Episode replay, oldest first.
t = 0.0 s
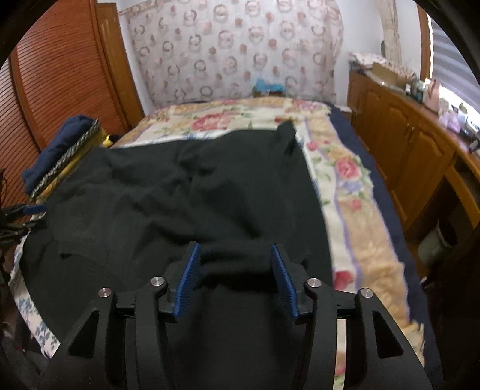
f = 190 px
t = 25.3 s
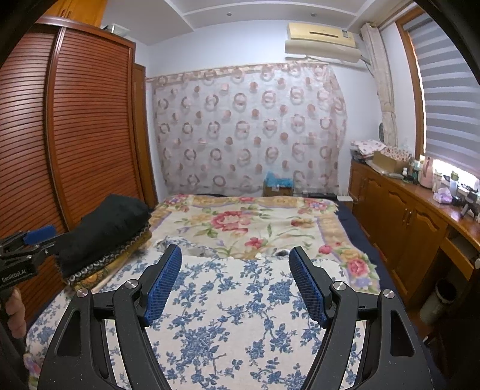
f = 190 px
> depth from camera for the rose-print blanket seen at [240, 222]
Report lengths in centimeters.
Approximately 113.5 cm.
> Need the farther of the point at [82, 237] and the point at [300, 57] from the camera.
The point at [300, 57].
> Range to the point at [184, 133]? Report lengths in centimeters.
Approximately 202.9 cm.
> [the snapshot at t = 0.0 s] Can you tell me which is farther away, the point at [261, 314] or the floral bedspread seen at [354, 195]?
The floral bedspread seen at [354, 195].
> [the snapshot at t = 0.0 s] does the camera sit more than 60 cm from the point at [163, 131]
Yes.
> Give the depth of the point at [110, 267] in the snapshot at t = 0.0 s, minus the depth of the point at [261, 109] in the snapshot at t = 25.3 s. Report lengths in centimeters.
-166.0 cm.
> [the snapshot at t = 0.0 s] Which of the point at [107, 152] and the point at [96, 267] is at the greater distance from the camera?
The point at [107, 152].
